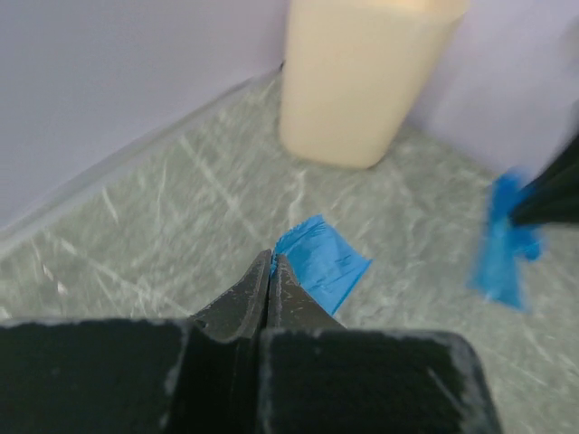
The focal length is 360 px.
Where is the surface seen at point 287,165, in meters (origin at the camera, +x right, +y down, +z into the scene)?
(-0.002, -0.089, 0.583)

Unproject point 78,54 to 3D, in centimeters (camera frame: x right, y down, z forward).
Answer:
(-24.6, -19.3, 41.0)

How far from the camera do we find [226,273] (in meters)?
0.47

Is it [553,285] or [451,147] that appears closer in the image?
[553,285]

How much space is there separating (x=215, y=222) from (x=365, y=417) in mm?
490

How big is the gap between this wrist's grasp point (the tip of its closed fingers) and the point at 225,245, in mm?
349

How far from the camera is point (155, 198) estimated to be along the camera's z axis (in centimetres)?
51.6

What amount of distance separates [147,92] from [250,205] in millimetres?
230

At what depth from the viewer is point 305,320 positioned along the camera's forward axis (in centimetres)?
8.0

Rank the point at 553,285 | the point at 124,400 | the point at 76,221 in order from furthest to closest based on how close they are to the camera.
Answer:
the point at 553,285 > the point at 76,221 > the point at 124,400

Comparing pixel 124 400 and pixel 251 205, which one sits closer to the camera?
pixel 124 400

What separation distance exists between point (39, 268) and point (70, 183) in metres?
0.14

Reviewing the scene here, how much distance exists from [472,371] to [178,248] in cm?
47.6

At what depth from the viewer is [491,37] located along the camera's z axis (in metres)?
0.54

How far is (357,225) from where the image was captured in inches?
21.00

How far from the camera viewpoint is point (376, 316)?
458 mm

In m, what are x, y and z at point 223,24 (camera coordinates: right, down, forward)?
(-0.104, -0.313, 0.566)

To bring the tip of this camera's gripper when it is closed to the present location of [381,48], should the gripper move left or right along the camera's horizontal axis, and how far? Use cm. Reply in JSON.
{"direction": "right", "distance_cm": 11.1}

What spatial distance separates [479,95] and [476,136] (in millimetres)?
79

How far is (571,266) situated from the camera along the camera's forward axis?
1.776 ft

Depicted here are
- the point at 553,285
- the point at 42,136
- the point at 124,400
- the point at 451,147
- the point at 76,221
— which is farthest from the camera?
the point at 451,147

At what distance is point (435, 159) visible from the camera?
636mm

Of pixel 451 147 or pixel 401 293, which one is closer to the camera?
pixel 401 293

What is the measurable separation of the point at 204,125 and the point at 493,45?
0.48 metres

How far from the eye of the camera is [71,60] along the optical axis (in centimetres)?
40.8

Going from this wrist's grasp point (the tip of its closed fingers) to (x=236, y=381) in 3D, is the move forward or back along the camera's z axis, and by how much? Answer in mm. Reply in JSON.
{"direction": "back", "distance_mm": 96}

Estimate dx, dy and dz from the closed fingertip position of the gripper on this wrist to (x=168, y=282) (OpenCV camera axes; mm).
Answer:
(-146, 63, 300)
